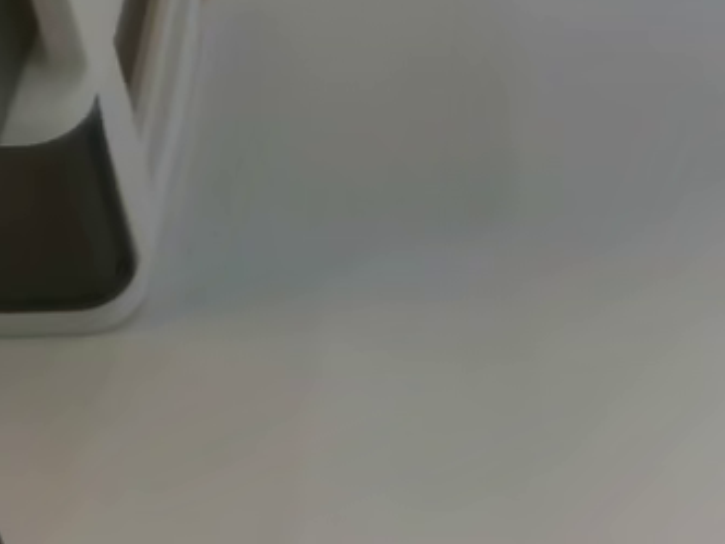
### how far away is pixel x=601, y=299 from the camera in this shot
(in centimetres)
about 47 centimetres

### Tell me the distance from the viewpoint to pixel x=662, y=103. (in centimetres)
about 53 centimetres

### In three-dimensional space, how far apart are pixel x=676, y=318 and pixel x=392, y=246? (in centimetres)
about 10 centimetres

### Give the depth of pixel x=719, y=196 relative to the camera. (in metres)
about 0.50 metres

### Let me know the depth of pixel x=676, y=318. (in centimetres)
about 46 centimetres

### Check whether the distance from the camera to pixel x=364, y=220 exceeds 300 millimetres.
yes

